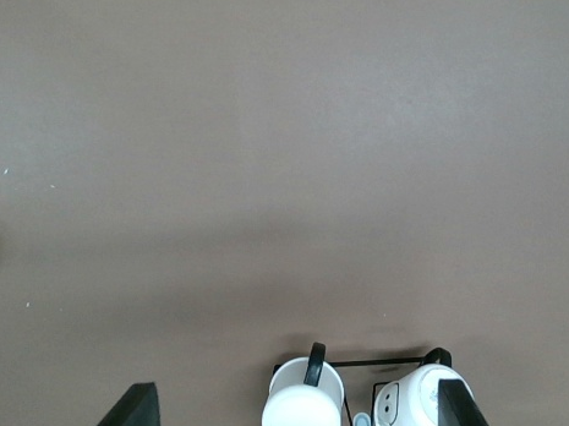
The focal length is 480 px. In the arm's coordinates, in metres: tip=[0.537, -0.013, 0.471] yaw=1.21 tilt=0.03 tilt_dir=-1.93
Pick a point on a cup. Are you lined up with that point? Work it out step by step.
Cup: pixel (301, 413)
Going straight down, the gripper lands at: (329, 220)
Offset right in the image ~ -0.030 m
Offset up in the image ~ -0.195 m
Image right, in the arm's axes = (cos(yaw), sin(yaw)) = (cos(1.21), sin(1.21)) = (0.353, 0.936)
Image up, in the arm's axes = (-sin(yaw), cos(yaw)) = (-0.936, 0.353)
Move = offset right * image right + offset up * image up = -0.030 * (0.353, 0.936) + (-0.195) * (-0.936, 0.353) = (0.172, -0.097) m
New position = tip + move = (0.537, -0.013) + (0.172, -0.097) = (0.709, -0.110) m
Length of the move = sqrt(0.172**2 + (-0.097)**2) = 0.197 m
Lined up (within 0.02 m)? 0.197 >= 0.02, so no
